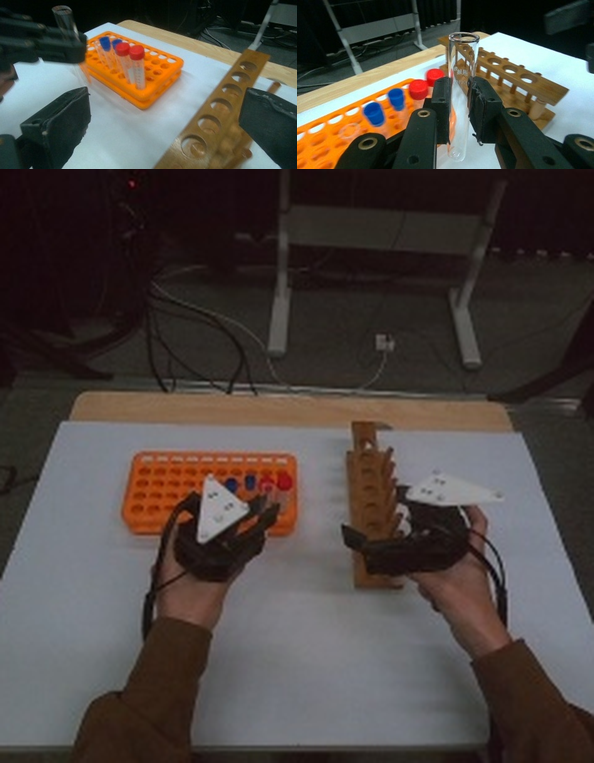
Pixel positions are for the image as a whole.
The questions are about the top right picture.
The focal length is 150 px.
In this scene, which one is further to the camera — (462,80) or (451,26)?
(451,26)

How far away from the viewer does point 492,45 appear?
18.54 inches

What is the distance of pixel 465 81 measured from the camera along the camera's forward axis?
0.244 ft

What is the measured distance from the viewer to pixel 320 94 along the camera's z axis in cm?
35.5

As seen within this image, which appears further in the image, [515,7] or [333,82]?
[333,82]

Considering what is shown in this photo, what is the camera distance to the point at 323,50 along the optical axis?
4.194 ft

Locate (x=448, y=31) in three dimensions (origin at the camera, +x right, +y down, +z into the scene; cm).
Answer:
(4.6, -77.7, 224.6)

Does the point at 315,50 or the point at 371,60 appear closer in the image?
the point at 315,50

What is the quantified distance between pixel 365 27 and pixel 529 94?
1.602m

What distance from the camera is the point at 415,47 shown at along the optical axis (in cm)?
191.5

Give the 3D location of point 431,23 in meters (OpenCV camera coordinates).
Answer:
(-0.213, -0.951, 2.368)

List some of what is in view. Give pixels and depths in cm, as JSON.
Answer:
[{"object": "orange rack", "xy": [328, 141], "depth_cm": 18.5}]

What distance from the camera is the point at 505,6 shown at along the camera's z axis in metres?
1.091

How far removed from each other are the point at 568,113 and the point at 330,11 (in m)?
1.619

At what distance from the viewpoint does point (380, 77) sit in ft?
1.315

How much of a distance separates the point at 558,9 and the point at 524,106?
0.151 meters

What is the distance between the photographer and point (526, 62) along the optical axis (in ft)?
1.296

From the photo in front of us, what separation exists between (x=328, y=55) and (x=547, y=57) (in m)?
2.182
